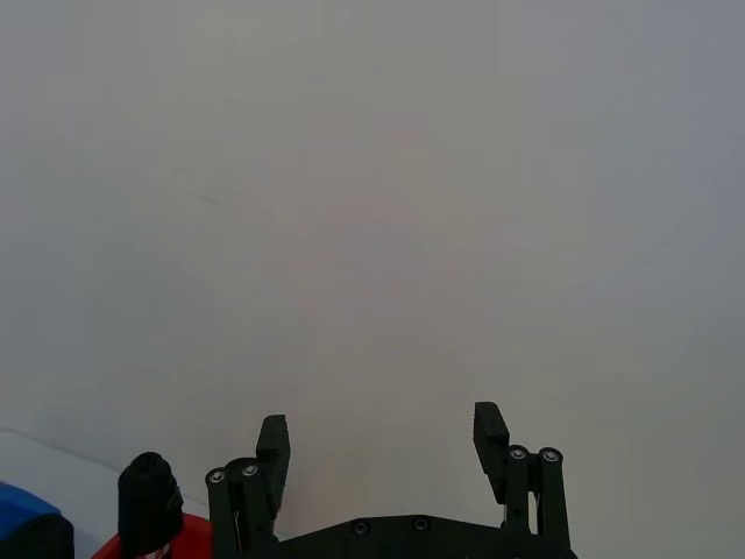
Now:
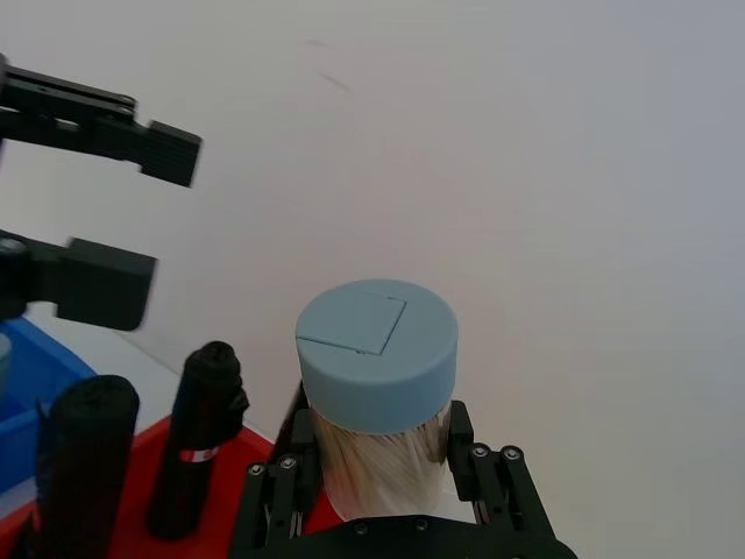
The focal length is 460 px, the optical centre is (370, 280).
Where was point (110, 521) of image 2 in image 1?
out of view
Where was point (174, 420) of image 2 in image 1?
[121, 538]
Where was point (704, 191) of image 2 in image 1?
[514, 226]
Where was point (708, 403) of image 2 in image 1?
[573, 393]
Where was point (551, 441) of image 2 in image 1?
[466, 457]
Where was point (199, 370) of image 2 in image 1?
[133, 486]
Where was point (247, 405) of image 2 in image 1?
[181, 502]
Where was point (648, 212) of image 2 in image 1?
[479, 251]
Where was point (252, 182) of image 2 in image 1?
[161, 295]
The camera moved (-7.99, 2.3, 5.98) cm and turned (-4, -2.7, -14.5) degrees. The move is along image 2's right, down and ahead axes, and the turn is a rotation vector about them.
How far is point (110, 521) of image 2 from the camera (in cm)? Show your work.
Same point in image 1: out of view, so can't triangulate
Depth: about 25.1 cm
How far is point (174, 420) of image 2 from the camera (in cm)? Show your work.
Same point in image 1: (121, 538)
Lens distortion: small
Without the rotation = (121, 538) rotated by (4, 2.7, 14.5) degrees = (106, 429)
Shift in x = 106 - 174 = -68 px
Pixels from centre = 106 - 370 = -264 px
Depth = (focal length * move right - pixels from centre * move ahead) / shift = (460 * (-7.99) - (-264) * 5.98) / (-68) = (-3675.4 - (-1578.72)) / (-68) = -2096.68 / (-68) = 30.8 cm
